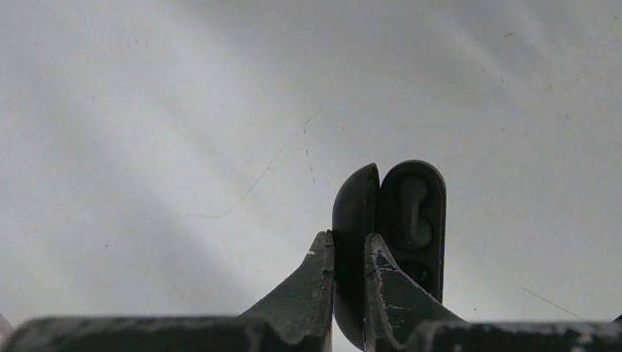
[request] Quick one: depth of point (567,70)?
[reply] 33.7 cm
[request] Which is further into the scene, point (230,81) or point (543,212)?
[reply] Point (230,81)
[request] distance from point (429,4) to point (543,212)?
[reply] 20.4 cm
